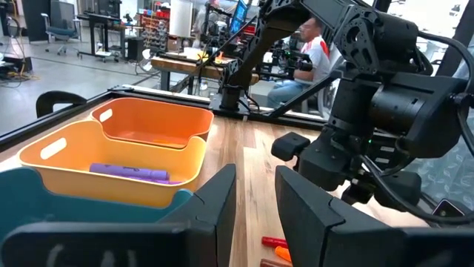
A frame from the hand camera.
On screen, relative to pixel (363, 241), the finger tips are higher.
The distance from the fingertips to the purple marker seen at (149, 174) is 29.8cm.
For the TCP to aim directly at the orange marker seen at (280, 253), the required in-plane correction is 4.2cm to the right and 19.0cm down.
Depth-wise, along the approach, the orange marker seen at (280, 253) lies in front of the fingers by 13.8cm.
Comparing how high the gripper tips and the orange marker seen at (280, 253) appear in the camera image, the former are higher.
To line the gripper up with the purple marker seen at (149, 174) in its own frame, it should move 14.8cm to the left and 12.6cm down.
